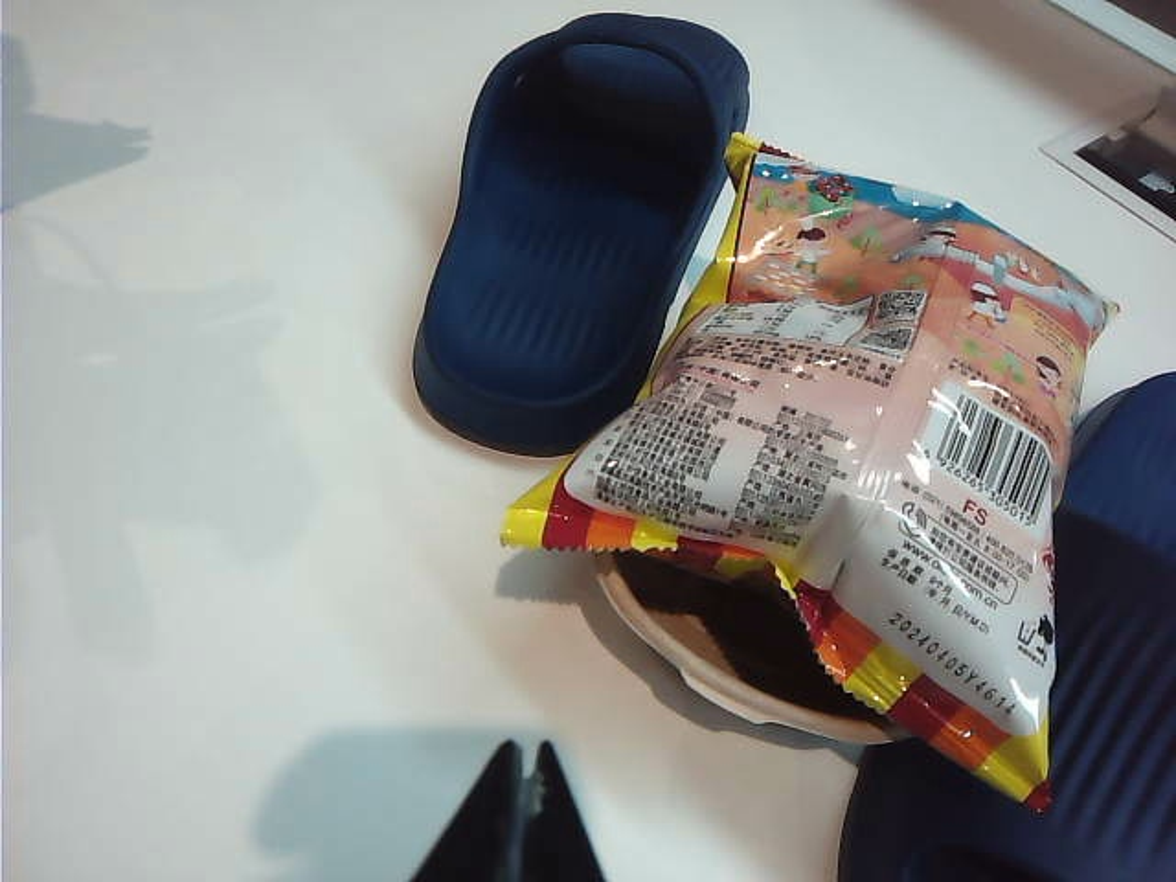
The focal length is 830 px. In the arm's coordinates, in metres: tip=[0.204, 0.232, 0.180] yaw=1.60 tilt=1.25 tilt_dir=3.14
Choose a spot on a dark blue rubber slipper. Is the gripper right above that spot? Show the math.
Dark blue rubber slipper: pixel (601, 124)
Where the gripper would land: below the image
Offset right in the image ≈ 0.012 m
Offset up in the image ≈ 0.323 m
Image right, in the arm's axes = (cos(yaw), sin(yaw)) = (cos(1.60), sin(1.60)) = (-0.029, 1.000)
Image up, in the arm's axes = (-sin(yaw), cos(yaw)) = (-1.000, -0.029)
Move = offset right * image right + offset up * image up = 0.012 * (-0.029, 1.000) + 0.323 * (-1.000, -0.029) = (-0.323, 0.003) m
New position = tip + move = (0.204, 0.232) + (-0.323, 0.003) = (-0.119, 0.235) m
Length of the move = sqrt((-0.323)^2 + 0.003^2) = 0.323 m
Lined up (within 0.02 m)? 0.323 >= 0.02, so no
